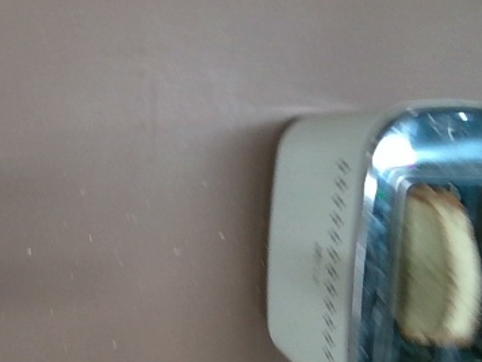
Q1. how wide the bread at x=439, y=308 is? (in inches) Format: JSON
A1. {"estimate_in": 2.1}

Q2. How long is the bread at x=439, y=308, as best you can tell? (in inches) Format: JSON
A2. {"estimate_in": 4.2}

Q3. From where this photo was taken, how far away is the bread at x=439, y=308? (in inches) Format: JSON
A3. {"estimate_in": 13.6}

